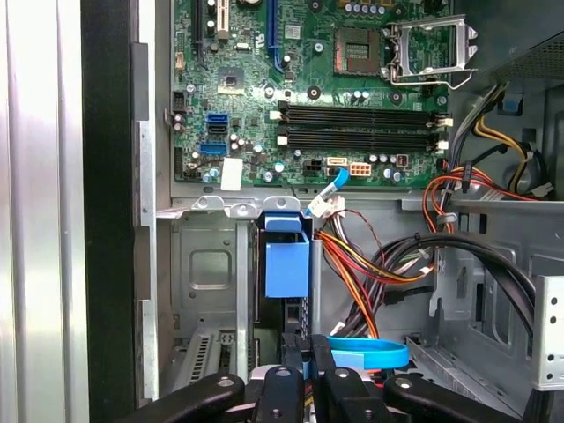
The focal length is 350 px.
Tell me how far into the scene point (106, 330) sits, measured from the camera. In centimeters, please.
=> ~14.4 cm
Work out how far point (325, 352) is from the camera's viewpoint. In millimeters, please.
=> ~140 mm
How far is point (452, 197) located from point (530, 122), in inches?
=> ~4.8 in
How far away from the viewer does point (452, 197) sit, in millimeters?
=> ~314 mm
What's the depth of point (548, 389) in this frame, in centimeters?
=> ~18.2 cm
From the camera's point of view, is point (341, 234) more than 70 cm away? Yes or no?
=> no
